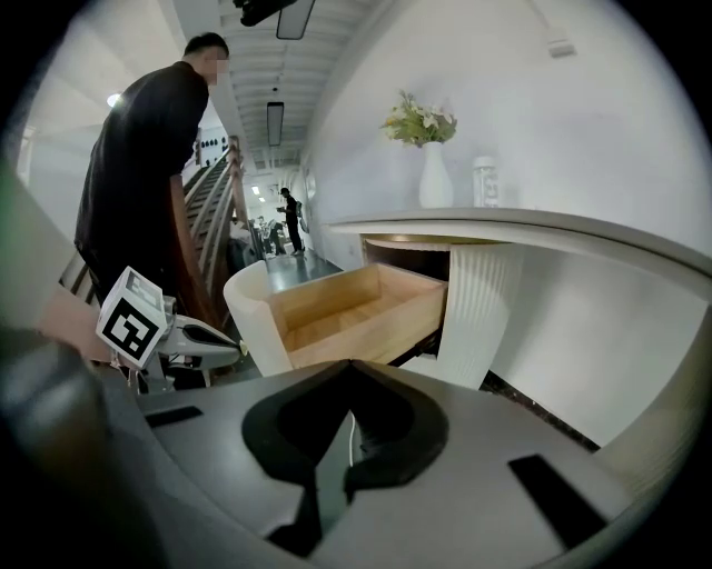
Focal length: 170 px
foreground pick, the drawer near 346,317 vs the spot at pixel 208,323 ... The drawer near 346,317.
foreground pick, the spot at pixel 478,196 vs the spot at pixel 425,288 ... The spot at pixel 425,288.
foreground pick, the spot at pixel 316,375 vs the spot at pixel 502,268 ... The spot at pixel 316,375.
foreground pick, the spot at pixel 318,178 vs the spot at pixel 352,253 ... The spot at pixel 352,253.
